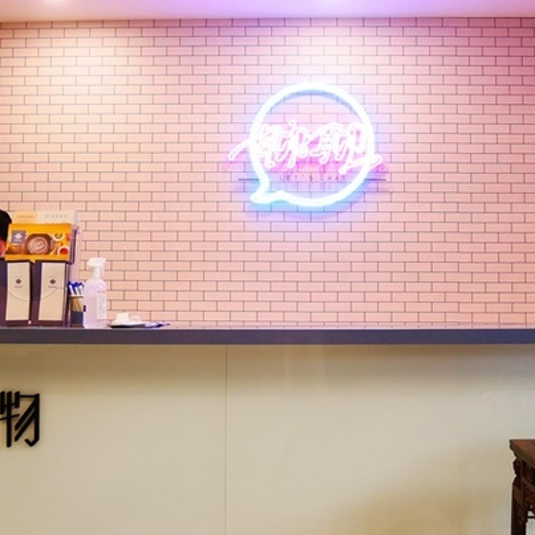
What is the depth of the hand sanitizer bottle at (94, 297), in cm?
248.8
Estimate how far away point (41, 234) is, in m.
2.63
